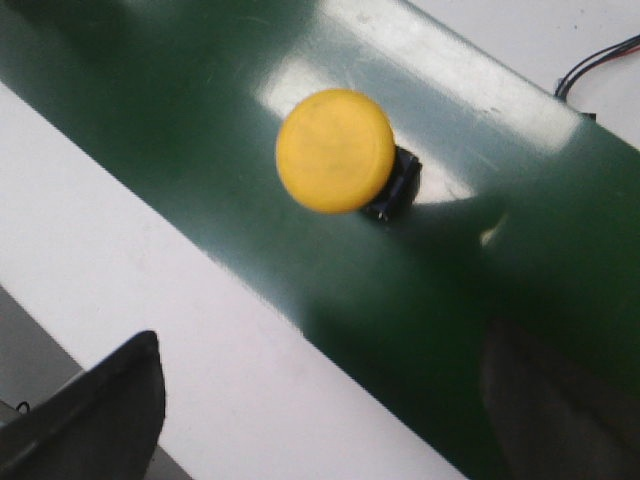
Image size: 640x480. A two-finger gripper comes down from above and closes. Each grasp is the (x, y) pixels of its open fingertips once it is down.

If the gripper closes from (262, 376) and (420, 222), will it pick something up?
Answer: No

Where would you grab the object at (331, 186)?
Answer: [[308, 235], [394, 81]]

